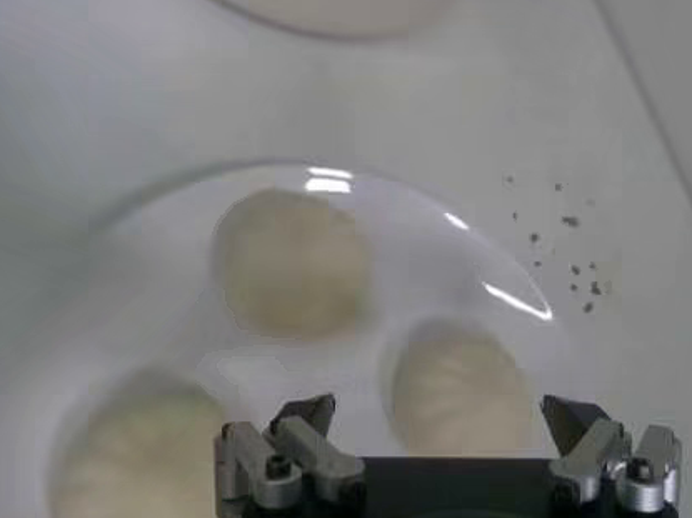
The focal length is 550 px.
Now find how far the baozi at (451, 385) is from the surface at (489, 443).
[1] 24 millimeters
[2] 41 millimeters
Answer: 2
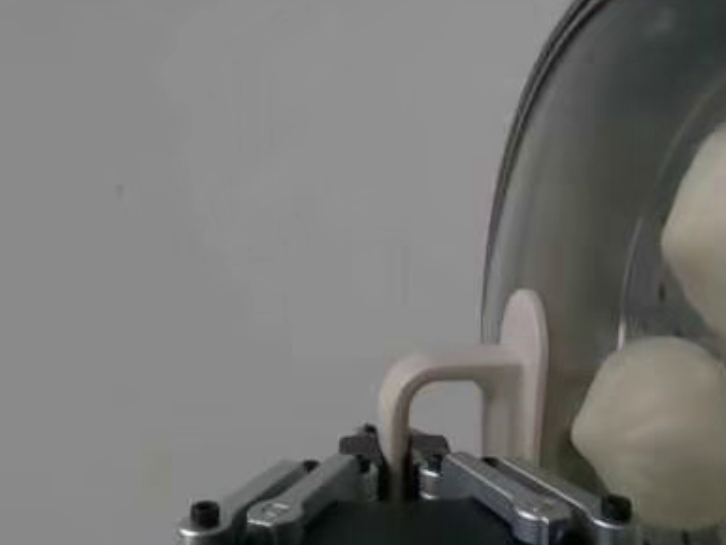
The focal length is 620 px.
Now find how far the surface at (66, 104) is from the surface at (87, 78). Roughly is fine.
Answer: 26 millimeters
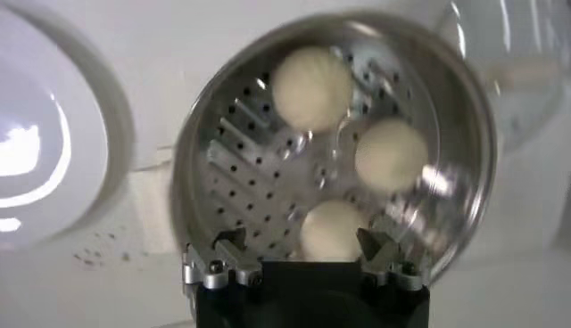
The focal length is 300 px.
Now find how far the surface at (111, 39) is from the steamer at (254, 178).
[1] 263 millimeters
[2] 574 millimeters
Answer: 1
